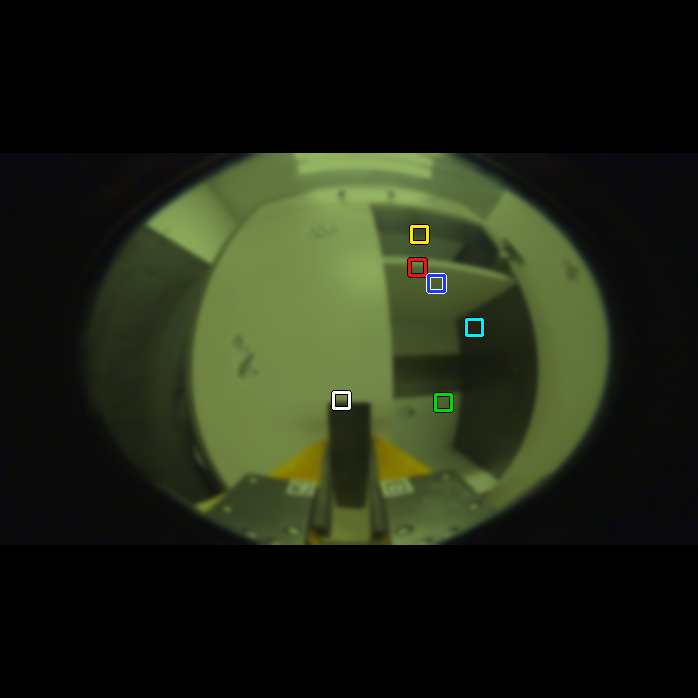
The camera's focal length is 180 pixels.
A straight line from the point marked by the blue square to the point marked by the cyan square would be 19.9 cm long.
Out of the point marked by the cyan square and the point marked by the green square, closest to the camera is the point marked by the cyan square.
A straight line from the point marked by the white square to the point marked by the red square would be 19.9 cm long.
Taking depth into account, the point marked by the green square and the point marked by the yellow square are 47.2 cm apart.
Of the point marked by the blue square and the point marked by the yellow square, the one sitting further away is the point marked by the yellow square.
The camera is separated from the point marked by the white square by 15.4 cm.
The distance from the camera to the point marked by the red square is 18.5 cm.
